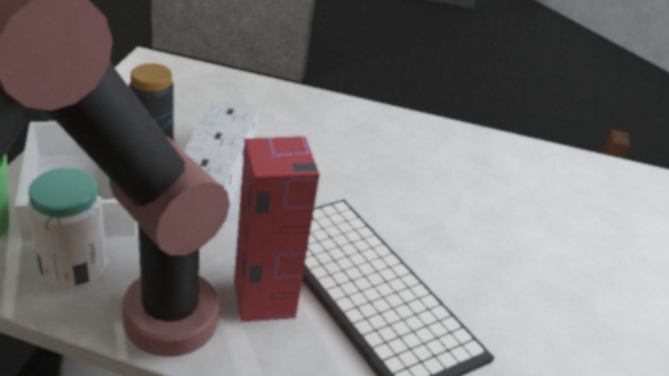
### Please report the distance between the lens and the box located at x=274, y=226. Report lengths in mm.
Roughly 693 millimeters

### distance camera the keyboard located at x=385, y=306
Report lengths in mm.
Roughly 807 millimeters

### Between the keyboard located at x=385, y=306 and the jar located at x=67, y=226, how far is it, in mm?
Roughly 374 millimeters

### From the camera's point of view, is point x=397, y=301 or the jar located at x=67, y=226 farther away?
Point x=397, y=301

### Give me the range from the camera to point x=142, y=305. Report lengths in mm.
Roughly 726 millimeters

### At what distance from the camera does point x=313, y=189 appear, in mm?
Roughly 675 millimeters

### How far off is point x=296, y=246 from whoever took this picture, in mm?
Roughly 718 millimeters

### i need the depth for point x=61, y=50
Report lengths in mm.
Roughly 437 millimeters

